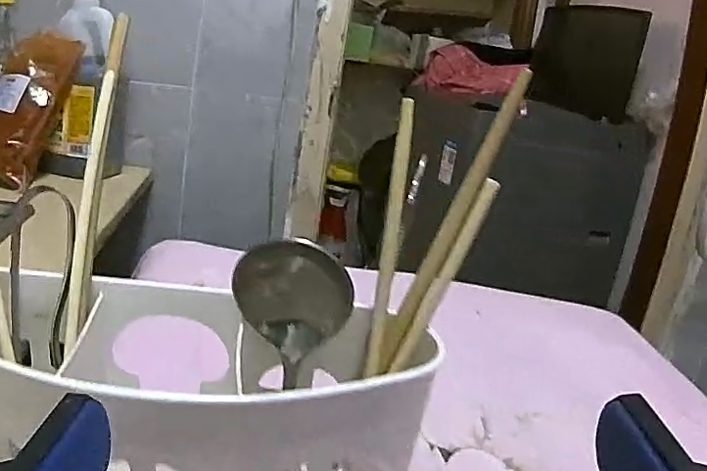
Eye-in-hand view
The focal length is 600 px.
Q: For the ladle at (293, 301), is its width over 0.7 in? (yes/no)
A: Yes
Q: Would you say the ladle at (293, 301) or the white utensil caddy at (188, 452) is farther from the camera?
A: Looks like the ladle.
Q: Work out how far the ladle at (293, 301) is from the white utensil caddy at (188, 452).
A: It comes to 6.7 cm.
